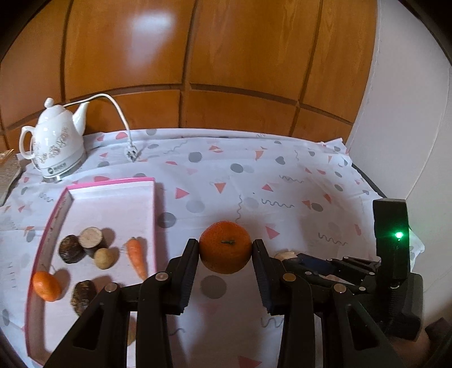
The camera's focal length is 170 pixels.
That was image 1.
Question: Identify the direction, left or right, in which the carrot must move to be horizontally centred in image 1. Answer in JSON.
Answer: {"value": "right"}

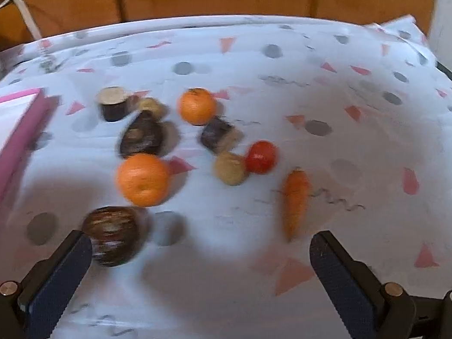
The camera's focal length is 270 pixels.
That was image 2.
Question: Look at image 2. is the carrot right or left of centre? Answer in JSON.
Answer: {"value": "right"}

